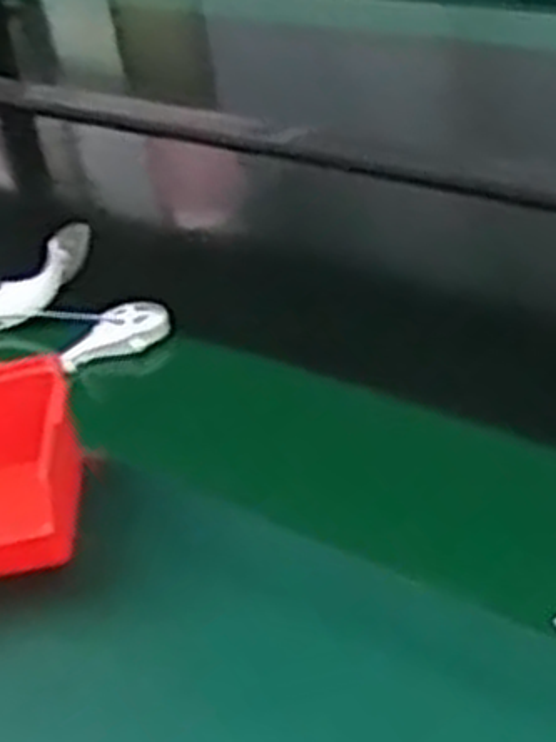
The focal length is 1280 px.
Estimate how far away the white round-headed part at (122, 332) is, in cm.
85.8
